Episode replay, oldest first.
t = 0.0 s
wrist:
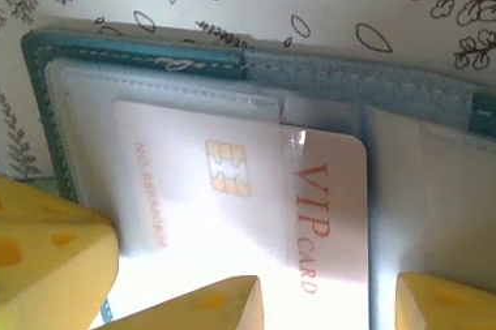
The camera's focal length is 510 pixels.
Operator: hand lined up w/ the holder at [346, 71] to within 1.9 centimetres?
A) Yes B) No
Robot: B)
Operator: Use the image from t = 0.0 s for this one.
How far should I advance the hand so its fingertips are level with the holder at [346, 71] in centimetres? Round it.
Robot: 1 centimetre
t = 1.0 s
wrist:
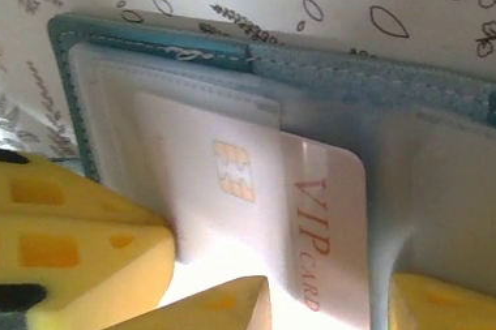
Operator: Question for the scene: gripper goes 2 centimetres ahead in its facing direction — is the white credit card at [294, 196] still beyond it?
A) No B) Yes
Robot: A)
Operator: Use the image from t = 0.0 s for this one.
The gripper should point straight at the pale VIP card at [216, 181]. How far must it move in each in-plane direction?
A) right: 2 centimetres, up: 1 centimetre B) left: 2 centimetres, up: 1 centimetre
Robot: B)
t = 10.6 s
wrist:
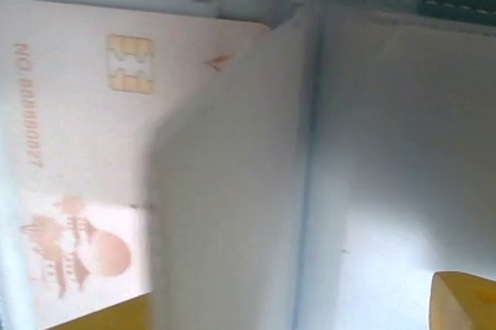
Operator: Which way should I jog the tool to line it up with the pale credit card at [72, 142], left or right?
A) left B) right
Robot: A)
